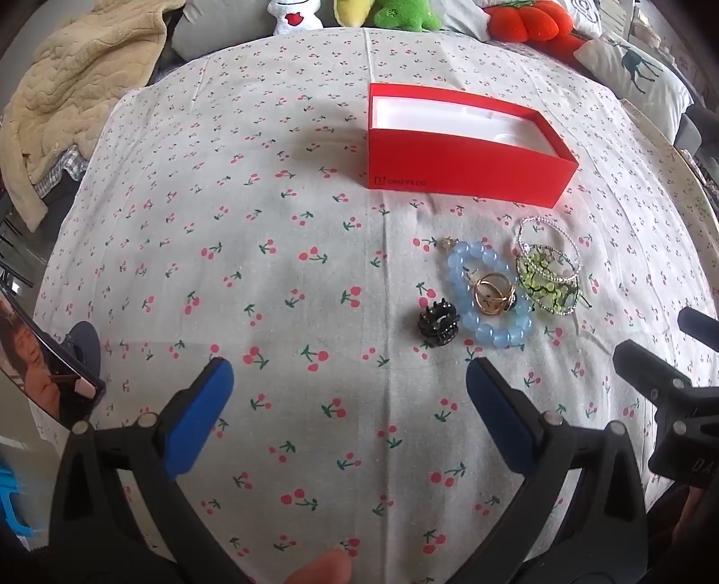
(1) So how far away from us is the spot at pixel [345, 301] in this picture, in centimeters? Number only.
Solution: 16.7
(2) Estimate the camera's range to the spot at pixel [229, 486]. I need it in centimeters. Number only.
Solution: 11.3
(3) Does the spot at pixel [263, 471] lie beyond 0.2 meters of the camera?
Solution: No
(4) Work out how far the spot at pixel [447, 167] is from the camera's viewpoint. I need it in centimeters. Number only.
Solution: 18.6
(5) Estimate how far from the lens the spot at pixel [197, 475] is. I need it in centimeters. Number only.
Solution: 11.5
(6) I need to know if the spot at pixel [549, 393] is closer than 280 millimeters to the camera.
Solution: Yes
